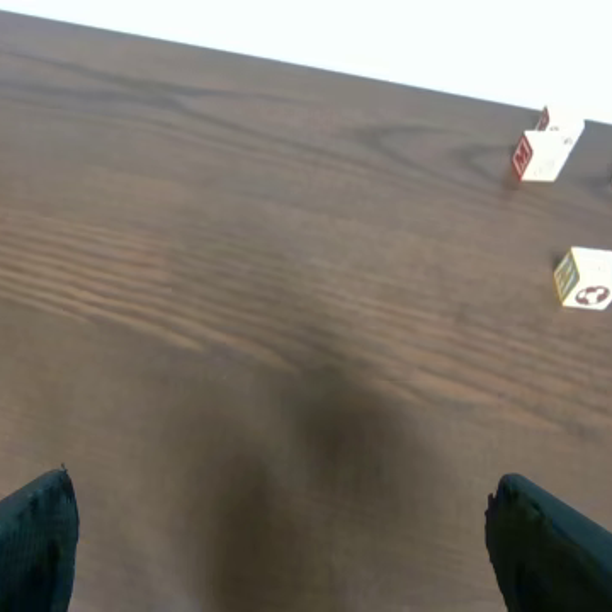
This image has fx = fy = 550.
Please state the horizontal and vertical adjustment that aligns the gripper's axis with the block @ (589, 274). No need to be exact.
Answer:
Shift 0.20 m right and 0.07 m down.
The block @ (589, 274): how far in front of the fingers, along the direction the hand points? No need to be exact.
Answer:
About 0.27 m along the axis.
